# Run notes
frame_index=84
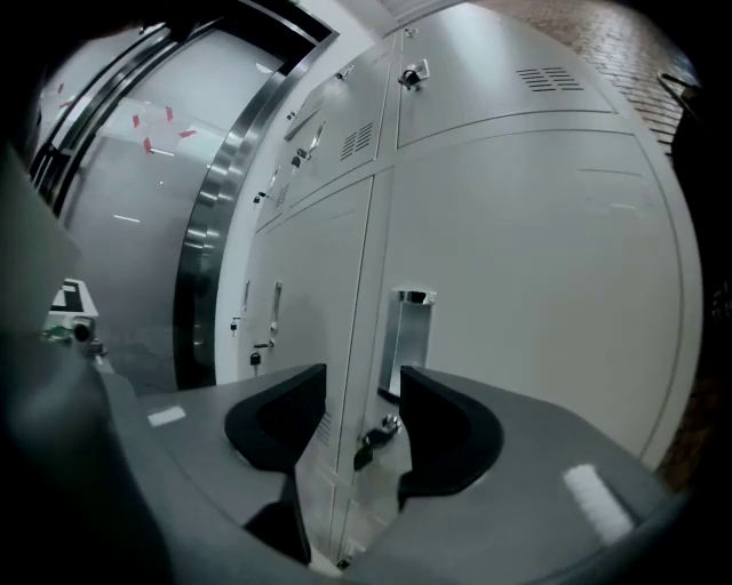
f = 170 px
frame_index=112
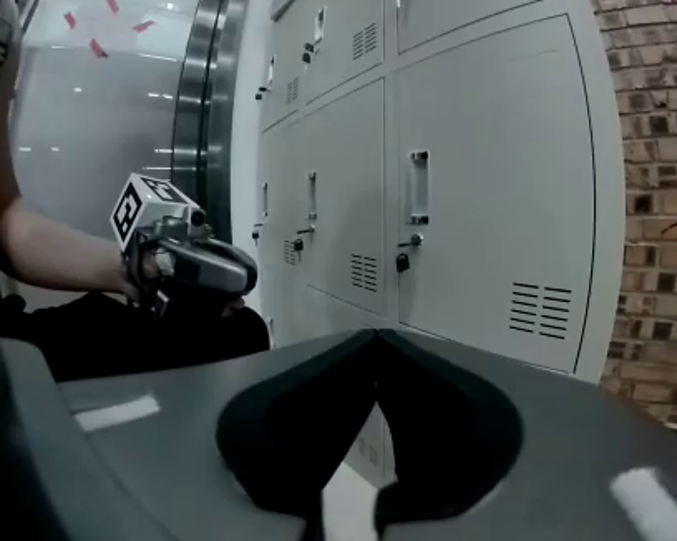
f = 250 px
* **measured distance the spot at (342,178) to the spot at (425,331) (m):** 0.321
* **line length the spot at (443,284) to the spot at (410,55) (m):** 0.372
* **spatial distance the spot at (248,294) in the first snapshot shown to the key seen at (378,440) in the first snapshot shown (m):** 0.548
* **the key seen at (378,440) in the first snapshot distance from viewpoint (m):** 0.130
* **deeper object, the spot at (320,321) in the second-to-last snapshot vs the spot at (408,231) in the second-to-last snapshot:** spot at (320,321) in the second-to-last snapshot
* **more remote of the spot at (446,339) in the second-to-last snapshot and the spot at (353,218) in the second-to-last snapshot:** spot at (353,218) in the second-to-last snapshot
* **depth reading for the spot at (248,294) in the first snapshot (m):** 0.494
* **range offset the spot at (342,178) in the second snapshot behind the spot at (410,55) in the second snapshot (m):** 0.176
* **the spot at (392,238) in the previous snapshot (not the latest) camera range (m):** 0.178
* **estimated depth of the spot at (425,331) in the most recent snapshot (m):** 0.389
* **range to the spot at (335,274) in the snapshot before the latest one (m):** 0.228
